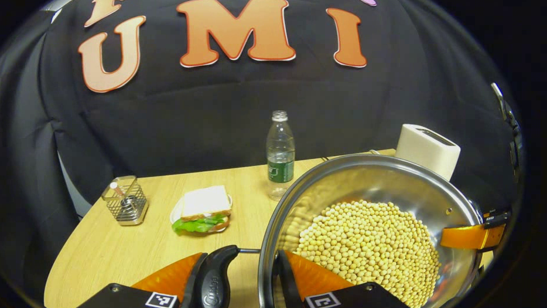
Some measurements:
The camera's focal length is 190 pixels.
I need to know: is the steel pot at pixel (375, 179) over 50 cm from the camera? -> nope
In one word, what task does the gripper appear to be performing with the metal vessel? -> Pouring
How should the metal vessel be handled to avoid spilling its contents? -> Grip it firmly by the handle and tilt it only slowly.
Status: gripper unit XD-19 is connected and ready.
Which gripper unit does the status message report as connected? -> The status message reports that gripper unit XD-19 is connected.
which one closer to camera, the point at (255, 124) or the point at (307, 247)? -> the point at (307, 247)
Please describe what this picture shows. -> A gripper is at work at a pale wooden table holding a metal pot of round, pale yellow beans, a sandwich, a bottle, a small clear container and a white appliance, with orange letters on a dark cloth behind.
